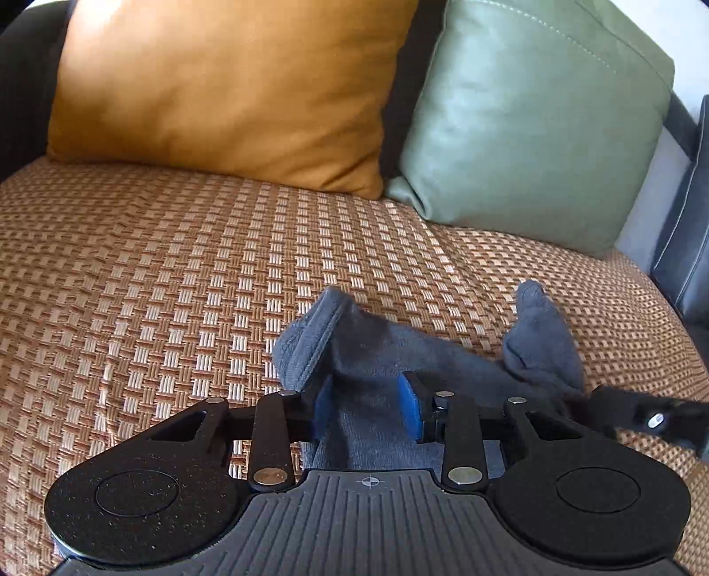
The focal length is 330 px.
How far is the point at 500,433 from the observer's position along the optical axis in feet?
0.262

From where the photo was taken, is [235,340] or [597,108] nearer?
[235,340]

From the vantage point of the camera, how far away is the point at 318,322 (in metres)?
0.169

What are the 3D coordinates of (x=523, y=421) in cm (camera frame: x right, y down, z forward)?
(4.0, 3.2, 7.4)

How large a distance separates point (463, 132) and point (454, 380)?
265 millimetres

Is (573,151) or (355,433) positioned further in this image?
(573,151)

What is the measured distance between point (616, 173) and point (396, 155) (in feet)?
0.959

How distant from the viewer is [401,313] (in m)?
0.211

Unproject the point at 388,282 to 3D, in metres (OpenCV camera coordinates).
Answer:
(0.015, -0.011, 0.229)

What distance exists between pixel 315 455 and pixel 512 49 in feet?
1.267

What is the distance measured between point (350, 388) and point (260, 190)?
195 millimetres

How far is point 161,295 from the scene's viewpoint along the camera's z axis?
0.163 metres

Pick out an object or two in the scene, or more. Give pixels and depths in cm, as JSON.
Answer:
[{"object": "mustard cushion", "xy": [222, 89], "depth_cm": 20.6}, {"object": "woven tan mat", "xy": [177, 275], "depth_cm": 17.6}, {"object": "green cushion", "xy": [532, 120], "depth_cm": 29.0}]

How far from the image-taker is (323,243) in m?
0.238

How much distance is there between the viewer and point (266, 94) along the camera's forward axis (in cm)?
22.2

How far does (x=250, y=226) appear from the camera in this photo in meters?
0.227

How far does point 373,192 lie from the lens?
310mm

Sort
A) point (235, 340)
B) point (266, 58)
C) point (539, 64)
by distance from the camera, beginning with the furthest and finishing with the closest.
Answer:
point (539, 64) → point (266, 58) → point (235, 340)
